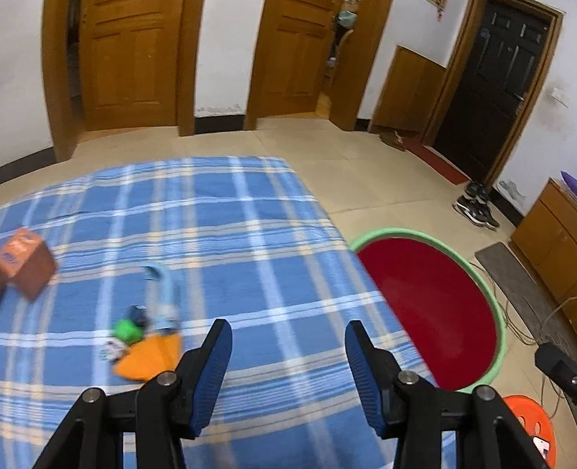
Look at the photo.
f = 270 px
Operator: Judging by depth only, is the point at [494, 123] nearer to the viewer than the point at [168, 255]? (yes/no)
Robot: No
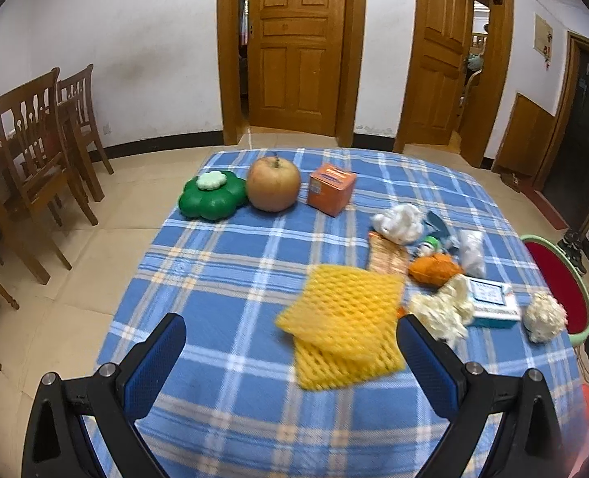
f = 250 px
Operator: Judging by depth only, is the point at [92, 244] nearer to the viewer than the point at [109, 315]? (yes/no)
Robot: No
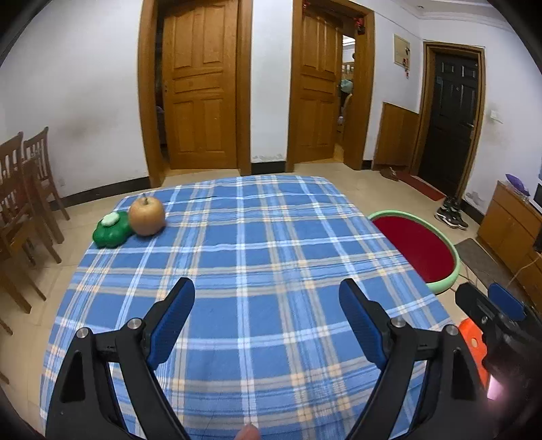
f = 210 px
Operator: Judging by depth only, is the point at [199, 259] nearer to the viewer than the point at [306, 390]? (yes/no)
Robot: No
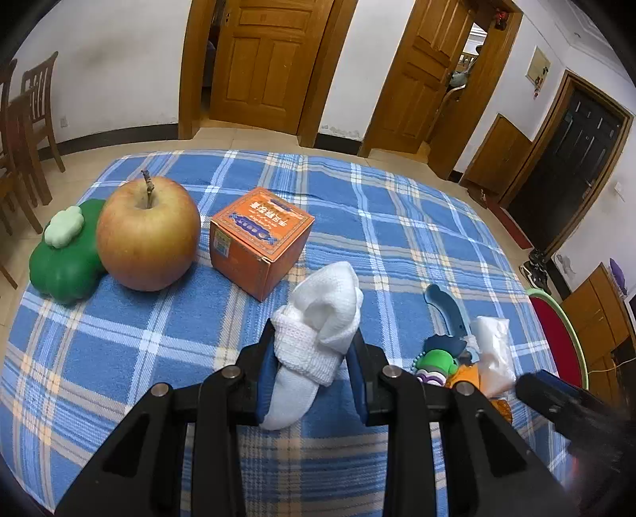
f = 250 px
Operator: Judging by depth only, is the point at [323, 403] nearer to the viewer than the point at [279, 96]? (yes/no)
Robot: Yes
